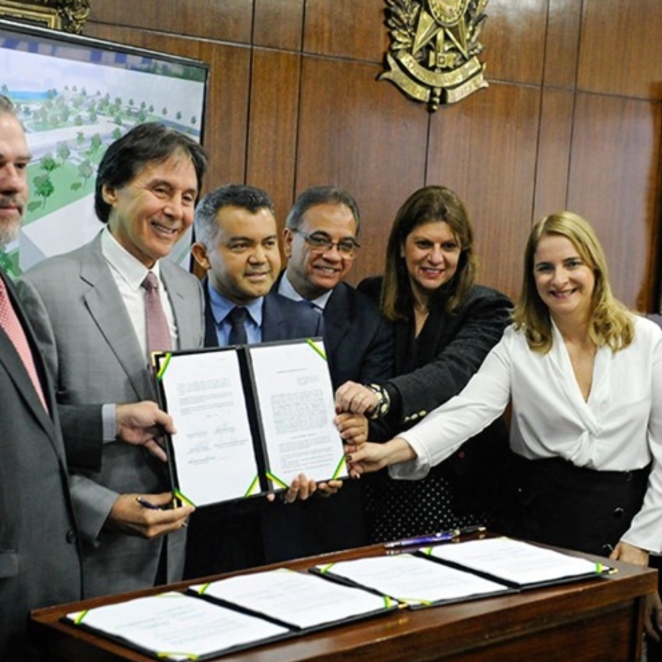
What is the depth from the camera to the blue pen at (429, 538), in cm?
285.0
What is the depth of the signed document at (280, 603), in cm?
231.1
